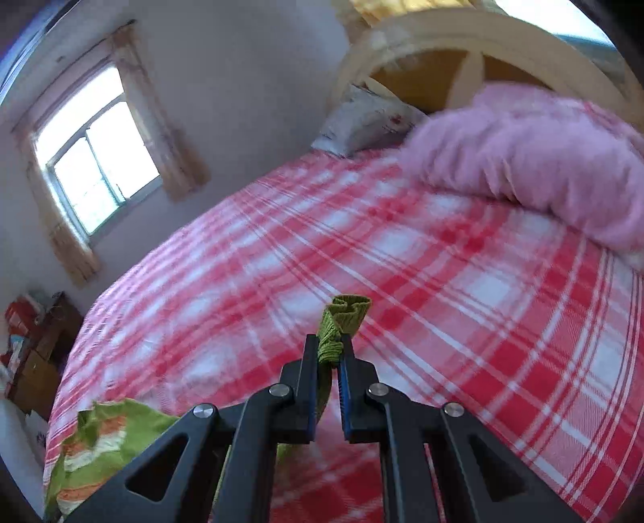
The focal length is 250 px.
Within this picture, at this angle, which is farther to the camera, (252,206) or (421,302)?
(252,206)

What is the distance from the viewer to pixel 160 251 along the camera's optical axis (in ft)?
3.218

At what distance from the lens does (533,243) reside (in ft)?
0.789

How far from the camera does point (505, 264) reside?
242 millimetres

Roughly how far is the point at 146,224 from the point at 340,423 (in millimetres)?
2147

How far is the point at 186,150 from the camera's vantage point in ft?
4.869

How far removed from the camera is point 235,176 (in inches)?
70.70

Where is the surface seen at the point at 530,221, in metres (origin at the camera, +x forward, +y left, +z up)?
(0.267, -0.309, 0.084)

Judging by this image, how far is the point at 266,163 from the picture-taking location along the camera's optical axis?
1.849 m

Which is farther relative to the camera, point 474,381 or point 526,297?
point 526,297

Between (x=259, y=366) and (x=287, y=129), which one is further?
(x=287, y=129)

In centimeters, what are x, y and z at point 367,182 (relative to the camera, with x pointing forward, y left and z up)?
(57.1, -10.5, 23.2)

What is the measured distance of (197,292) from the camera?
0.488m

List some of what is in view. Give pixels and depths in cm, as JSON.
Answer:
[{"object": "green cuff", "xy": [342, 318], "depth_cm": 13.1}]

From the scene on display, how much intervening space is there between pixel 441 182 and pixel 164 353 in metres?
0.600

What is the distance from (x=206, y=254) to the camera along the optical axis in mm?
647

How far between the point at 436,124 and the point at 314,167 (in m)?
0.585

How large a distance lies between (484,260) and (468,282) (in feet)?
0.146
